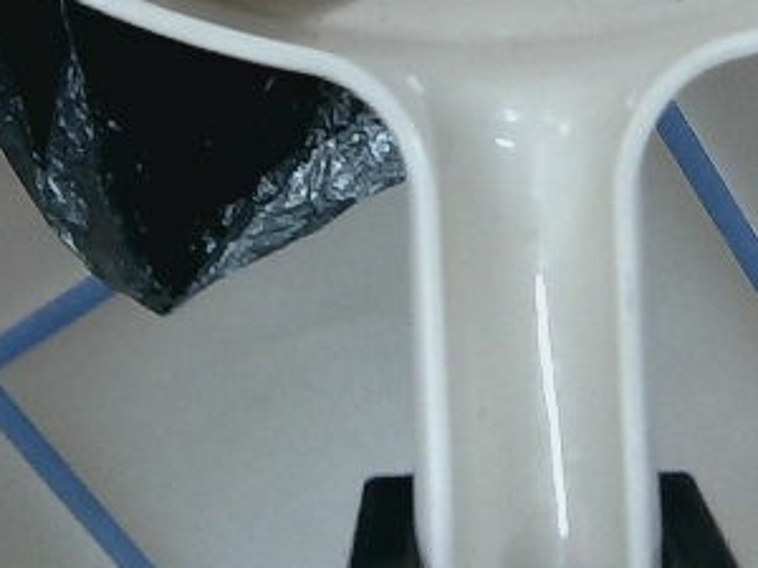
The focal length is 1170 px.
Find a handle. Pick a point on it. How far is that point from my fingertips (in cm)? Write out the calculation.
Where the fingertips would meet: at (528, 554), depth ~ 16.0 cm
Handle: at (539, 516), depth ~ 13.8 cm
Forward = object depth - fingertip depth = 13.8 - 16.0 = -2.2 cm
Right of the fingertips ~ 0.0 cm
Down from the fingertips ~ -1.2 cm
Distance = sqrt(forward**2 + right**2 + down**2) = sqrt((-2.2)**2 + 0.0**2 + (-1.2)**2) = 2.5 cm
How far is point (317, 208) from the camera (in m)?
0.33
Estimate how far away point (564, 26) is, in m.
0.19
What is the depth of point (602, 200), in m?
0.15
